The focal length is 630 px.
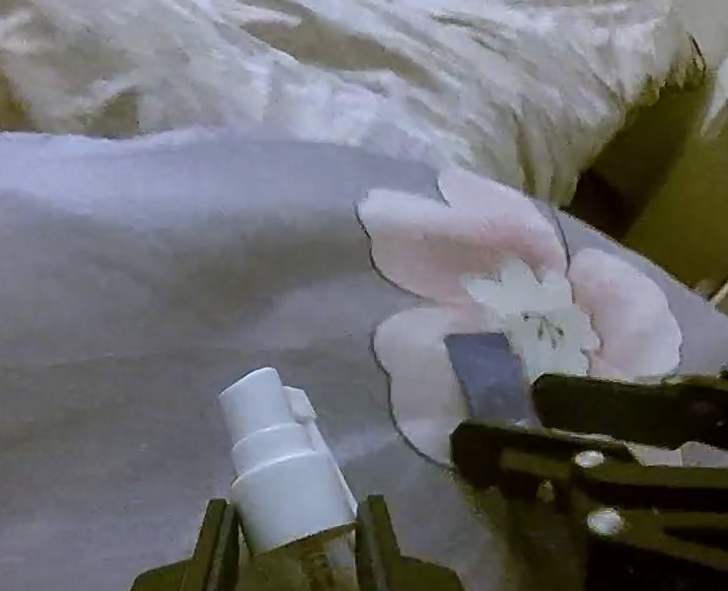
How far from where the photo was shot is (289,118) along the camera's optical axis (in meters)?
0.422

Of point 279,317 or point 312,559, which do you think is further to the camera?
point 279,317

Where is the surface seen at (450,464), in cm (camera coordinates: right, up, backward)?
(2.5, -4.7, -17.0)

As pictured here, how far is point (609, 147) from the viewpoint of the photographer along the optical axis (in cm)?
174.5

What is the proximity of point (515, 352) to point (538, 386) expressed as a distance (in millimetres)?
20

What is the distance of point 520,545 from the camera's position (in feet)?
0.530

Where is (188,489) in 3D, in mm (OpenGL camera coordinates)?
(-39, -43, -132)

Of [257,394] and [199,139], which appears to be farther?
[199,139]

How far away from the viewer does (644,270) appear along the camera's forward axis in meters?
0.307

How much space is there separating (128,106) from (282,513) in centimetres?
34.4

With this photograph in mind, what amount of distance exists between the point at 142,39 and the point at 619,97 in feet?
3.058

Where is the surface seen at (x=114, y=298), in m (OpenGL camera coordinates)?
(-0.065, 0.000, -0.154)

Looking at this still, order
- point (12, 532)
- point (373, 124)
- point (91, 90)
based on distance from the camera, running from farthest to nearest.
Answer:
1. point (373, 124)
2. point (91, 90)
3. point (12, 532)

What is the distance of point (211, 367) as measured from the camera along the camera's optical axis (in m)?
0.156

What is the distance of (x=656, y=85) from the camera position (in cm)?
120.7

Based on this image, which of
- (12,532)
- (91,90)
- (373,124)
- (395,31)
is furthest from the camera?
(395,31)

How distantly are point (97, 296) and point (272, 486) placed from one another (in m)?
0.074

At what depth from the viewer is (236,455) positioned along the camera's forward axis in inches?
4.87

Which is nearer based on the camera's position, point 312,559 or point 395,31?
point 312,559

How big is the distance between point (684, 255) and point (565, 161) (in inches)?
27.24

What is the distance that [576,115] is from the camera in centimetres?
80.4

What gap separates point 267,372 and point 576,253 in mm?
196

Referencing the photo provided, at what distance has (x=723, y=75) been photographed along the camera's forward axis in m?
1.353
